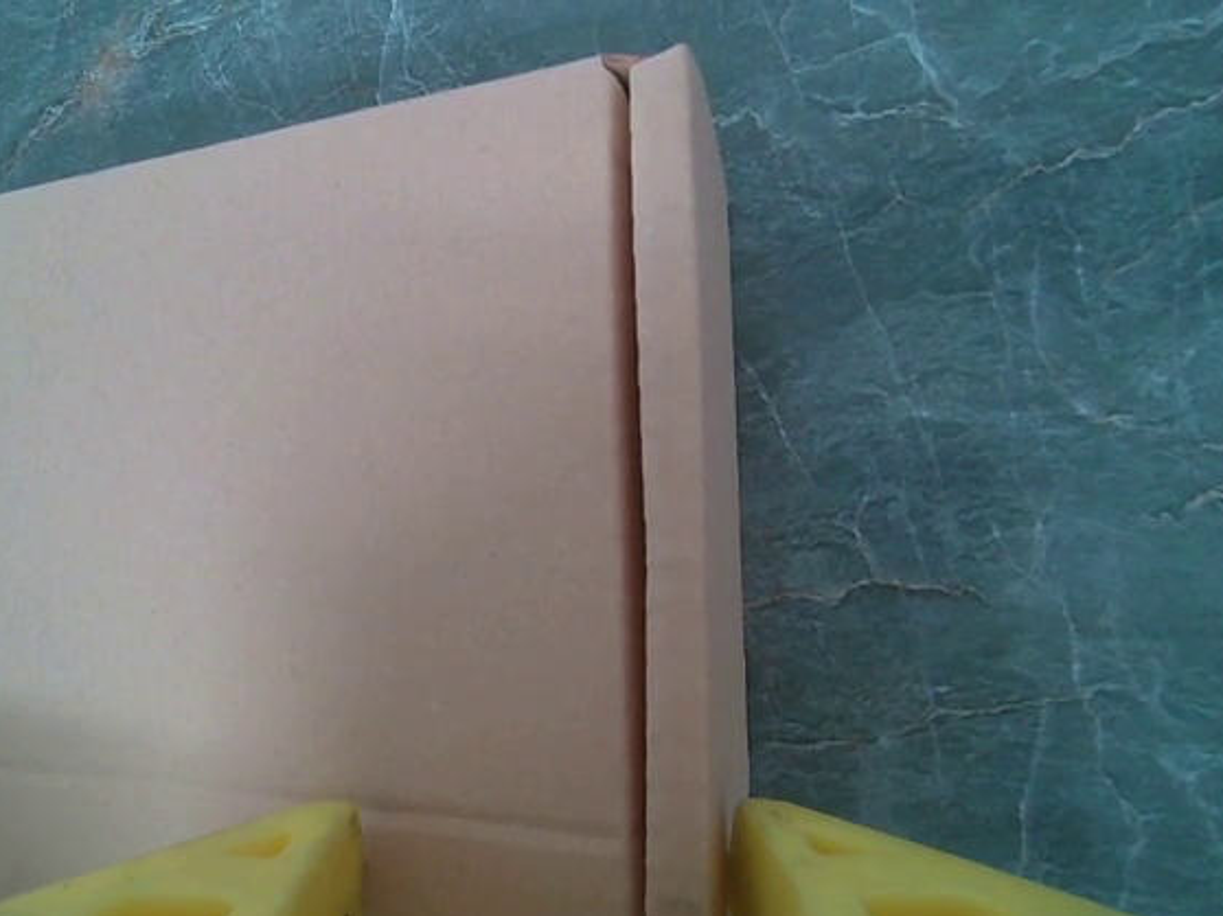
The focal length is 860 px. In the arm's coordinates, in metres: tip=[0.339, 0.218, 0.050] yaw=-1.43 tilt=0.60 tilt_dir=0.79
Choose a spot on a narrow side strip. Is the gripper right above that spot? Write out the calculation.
Narrow side strip: at (687, 439)
Spot straight below the gripper: (549, 841)
Offset right in the image ~ 0.017 m
Offset up in the image ~ 0.043 m
Image right, in the arm's axes = (cos(yaw), sin(yaw)) = (cos(-1.43), sin(-1.43)) = (0.140, -0.990)
Image up, in the arm's axes = (-sin(yaw), cos(yaw)) = (0.990, 0.140)
Move = offset right * image right + offset up * image up = 0.017 * (0.140, -0.990) + 0.043 * (0.990, 0.140) = (0.045, -0.011) m
Goal = tip + move = (0.339, 0.218) + (0.045, -0.011) = (0.384, 0.207) m
Length of the move = sqrt(0.045**2 + (-0.011)**2) = 0.046 m
Lined up (within 0.02 m)? 0.046 >= 0.02, so no
